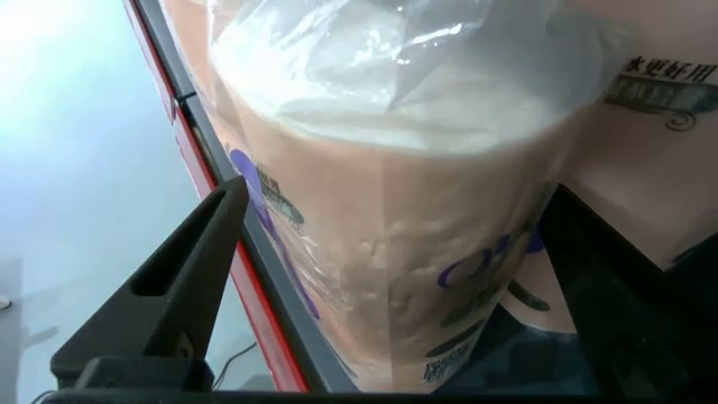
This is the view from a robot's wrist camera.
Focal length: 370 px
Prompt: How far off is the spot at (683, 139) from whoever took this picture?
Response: 10 cm

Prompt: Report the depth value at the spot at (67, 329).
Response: 102 cm

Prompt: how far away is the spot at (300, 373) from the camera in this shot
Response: 23 cm

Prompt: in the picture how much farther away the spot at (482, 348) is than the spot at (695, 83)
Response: 12 cm

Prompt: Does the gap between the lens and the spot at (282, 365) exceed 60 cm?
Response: no

